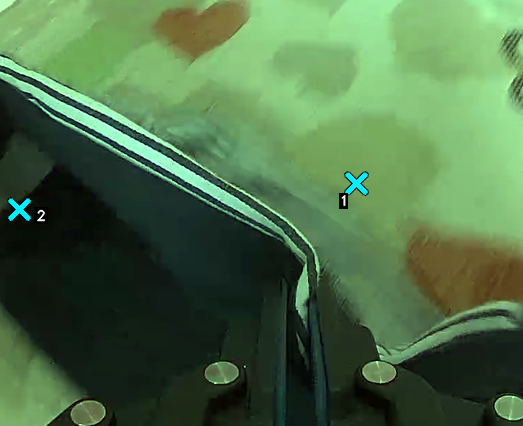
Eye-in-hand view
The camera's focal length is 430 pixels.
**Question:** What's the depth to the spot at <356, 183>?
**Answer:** About 9.9 in.

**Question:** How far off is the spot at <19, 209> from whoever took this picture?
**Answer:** About 10.2 in.

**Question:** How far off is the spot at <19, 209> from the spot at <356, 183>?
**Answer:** About 8.7 in.

